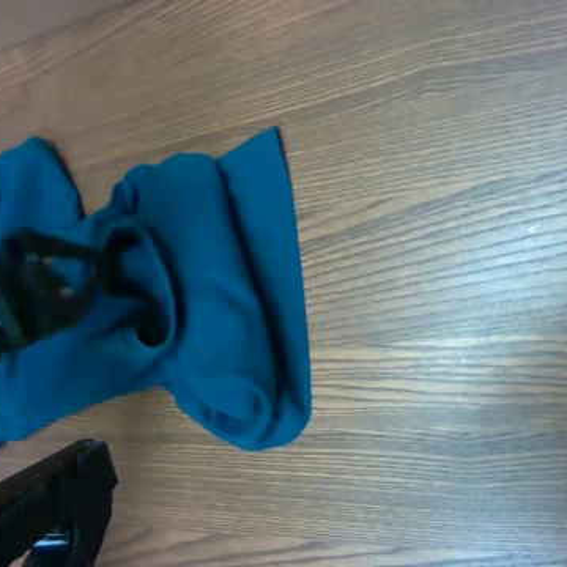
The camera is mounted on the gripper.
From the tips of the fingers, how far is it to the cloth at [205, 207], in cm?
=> 38.7 cm.
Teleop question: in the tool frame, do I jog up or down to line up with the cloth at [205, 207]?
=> Down.
